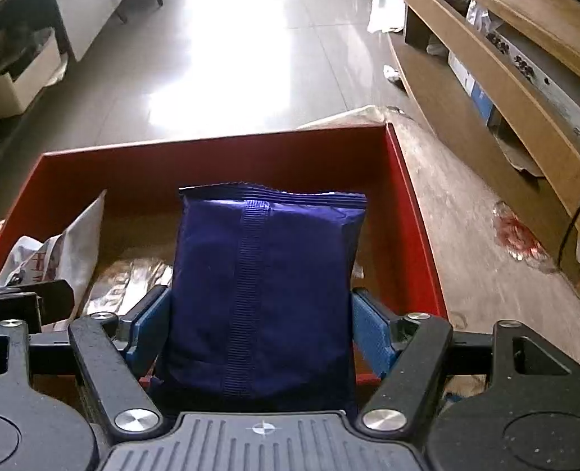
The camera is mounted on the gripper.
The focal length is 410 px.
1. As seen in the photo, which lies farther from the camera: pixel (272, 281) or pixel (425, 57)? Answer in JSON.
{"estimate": "pixel (425, 57)"}
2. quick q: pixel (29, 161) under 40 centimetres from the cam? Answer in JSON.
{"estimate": false}
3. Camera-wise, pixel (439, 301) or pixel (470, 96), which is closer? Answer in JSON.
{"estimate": "pixel (439, 301)"}
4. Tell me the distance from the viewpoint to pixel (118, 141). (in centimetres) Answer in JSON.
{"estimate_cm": 86.0}
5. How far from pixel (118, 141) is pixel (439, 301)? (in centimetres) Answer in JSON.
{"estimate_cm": 83.9}
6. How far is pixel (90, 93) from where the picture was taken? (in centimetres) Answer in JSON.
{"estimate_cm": 101.7}
